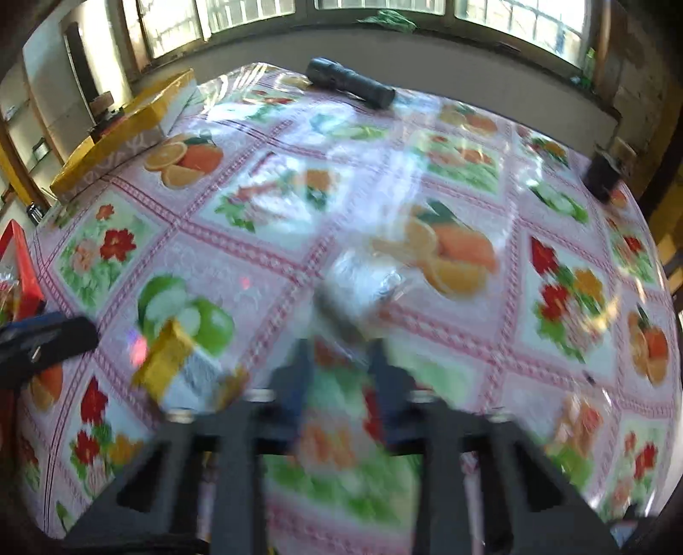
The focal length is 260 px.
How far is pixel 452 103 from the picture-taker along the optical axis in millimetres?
298

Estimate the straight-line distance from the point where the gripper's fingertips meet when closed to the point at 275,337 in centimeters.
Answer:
3.5

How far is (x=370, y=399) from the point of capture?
11.4 cm

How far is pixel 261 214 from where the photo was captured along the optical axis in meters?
0.180

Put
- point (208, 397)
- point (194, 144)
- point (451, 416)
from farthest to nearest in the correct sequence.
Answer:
point (194, 144) → point (208, 397) → point (451, 416)

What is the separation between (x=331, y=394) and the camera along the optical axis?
0.382 feet

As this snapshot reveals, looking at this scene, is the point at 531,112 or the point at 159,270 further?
the point at 531,112

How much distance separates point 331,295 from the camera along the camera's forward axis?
0.130m

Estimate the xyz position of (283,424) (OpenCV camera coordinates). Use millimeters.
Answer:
(-18, 46, 75)

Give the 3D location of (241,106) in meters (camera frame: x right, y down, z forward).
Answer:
(-0.118, -0.214, 0.252)

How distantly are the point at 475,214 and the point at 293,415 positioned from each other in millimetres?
180

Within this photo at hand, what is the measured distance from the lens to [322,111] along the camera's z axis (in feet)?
0.882

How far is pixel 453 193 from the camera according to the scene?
18.8cm

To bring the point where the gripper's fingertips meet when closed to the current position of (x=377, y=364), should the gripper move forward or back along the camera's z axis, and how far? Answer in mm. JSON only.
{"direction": "back", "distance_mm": 27}

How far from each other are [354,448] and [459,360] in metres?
0.068

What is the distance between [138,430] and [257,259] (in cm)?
13.4

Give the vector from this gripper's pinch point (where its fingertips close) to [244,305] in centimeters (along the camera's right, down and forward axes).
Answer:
(-5.5, -2.3, 1.3)

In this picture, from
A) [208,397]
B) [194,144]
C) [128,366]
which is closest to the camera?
[208,397]

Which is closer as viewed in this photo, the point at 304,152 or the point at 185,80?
the point at 304,152

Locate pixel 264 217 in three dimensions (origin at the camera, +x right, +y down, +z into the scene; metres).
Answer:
(-0.052, -0.046, 0.178)

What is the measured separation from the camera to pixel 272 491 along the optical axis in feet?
0.298

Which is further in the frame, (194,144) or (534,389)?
(194,144)

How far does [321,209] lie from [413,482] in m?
0.175

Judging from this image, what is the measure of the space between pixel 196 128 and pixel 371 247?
0.784 ft

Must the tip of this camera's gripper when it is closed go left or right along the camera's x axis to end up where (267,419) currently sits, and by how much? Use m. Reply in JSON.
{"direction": "left", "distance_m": 0.024}

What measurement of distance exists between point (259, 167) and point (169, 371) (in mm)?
181

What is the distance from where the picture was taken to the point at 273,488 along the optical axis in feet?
0.300
